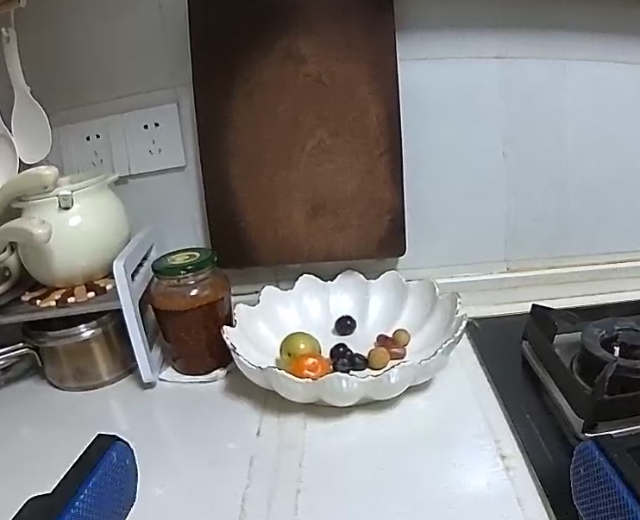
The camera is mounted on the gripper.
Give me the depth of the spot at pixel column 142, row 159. 71.9cm
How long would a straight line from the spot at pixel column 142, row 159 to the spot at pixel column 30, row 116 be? 17.7cm
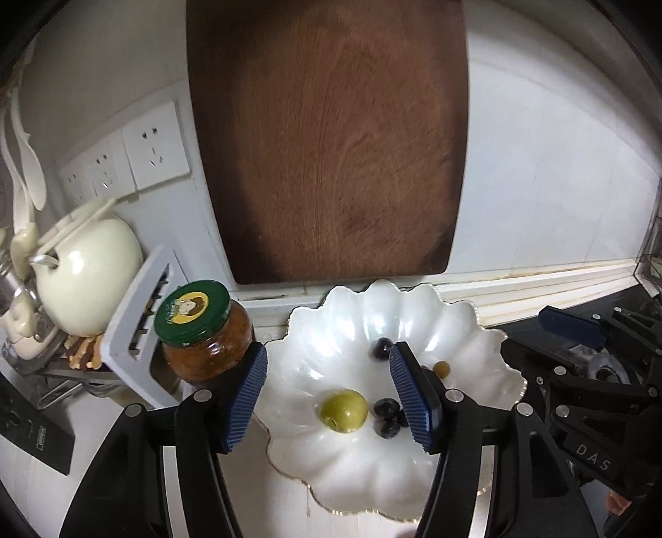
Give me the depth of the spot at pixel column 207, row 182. 22.6cm
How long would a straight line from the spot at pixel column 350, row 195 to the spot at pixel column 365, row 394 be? 22.3cm
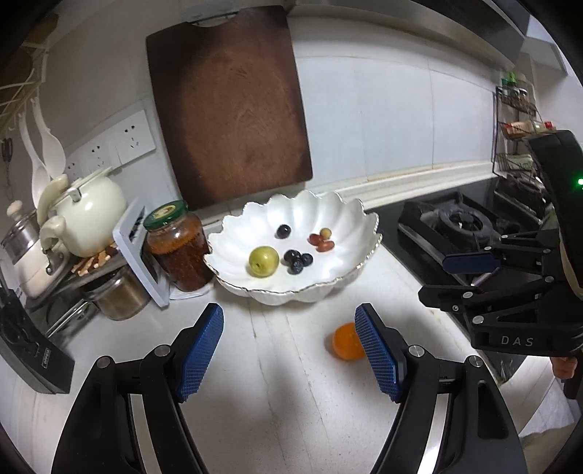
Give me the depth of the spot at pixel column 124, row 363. 6.6cm
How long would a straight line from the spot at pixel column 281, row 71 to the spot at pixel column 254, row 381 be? 48.9cm
